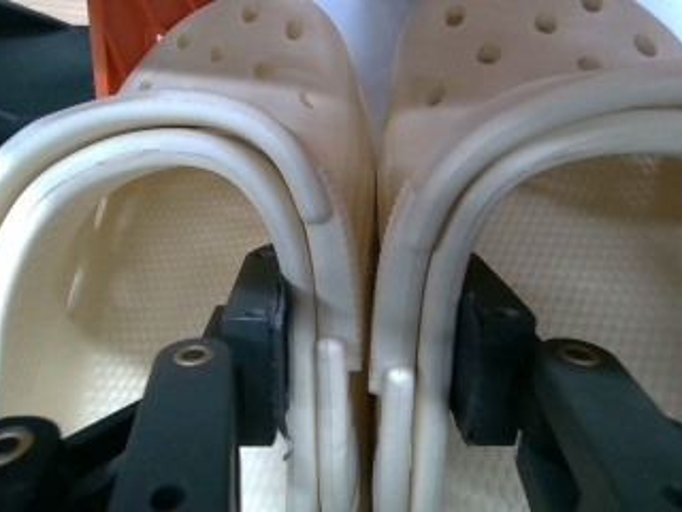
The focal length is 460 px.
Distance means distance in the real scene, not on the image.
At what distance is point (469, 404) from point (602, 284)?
0.086m

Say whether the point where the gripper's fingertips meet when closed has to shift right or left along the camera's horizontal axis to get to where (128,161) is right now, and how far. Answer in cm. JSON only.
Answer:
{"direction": "left", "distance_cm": 4.4}

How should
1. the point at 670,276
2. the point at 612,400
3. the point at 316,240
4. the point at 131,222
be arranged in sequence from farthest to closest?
the point at 131,222 > the point at 670,276 > the point at 316,240 > the point at 612,400

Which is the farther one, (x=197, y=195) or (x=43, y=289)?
(x=197, y=195)

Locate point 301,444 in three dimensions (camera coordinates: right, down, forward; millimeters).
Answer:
(-7, 35, 86)

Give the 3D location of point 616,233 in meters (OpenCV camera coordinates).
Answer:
(0.084, -0.007, 0.145)

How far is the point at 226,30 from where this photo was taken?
145mm

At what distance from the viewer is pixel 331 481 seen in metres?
0.088

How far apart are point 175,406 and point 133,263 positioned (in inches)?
4.67

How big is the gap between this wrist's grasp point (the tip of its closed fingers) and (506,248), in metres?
0.063

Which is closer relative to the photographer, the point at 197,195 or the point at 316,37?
the point at 316,37

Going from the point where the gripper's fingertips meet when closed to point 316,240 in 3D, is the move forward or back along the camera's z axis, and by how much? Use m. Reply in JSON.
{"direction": "back", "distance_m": 0.029}

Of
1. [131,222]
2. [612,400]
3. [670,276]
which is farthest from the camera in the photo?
[131,222]

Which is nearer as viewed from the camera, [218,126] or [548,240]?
[218,126]

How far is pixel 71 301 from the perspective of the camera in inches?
5.44

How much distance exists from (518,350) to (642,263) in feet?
0.292

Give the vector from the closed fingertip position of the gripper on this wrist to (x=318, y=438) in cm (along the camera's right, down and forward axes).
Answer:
(-0.8, 2.7, -2.7)

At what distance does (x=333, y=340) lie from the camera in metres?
0.083

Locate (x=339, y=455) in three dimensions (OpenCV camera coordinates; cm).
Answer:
(0.0, 3.7, 8.6)

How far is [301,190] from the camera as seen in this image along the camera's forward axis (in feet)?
0.265

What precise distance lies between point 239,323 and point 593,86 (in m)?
0.064

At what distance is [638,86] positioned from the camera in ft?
0.222

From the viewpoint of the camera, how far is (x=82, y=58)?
249 mm

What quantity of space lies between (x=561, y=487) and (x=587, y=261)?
96mm

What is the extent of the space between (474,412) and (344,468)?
0.091 feet

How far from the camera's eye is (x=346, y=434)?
86 millimetres

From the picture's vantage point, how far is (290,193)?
8.4cm
